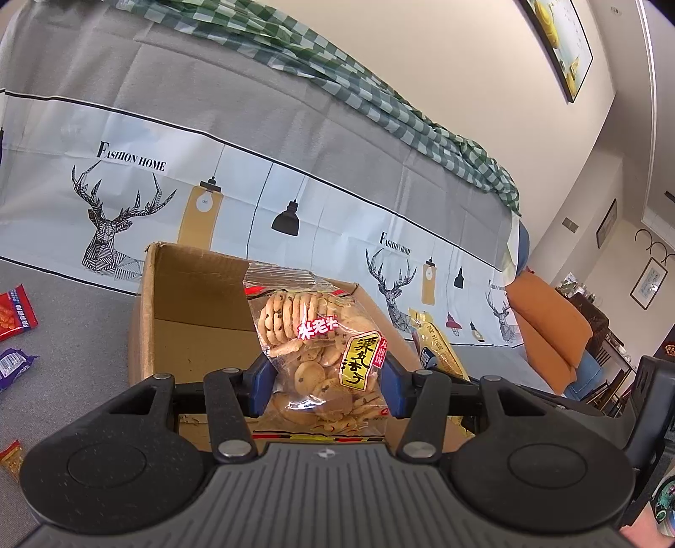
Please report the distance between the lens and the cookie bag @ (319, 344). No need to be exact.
13 centimetres
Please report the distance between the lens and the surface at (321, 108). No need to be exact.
55 centimetres
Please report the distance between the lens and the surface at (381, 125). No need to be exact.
63 centimetres
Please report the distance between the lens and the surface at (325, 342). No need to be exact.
13 centimetres
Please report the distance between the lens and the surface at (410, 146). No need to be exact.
70 centimetres
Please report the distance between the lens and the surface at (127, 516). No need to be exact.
4 centimetres
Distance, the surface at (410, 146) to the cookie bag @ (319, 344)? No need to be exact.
71 centimetres
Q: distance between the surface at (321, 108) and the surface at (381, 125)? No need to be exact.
16 centimetres
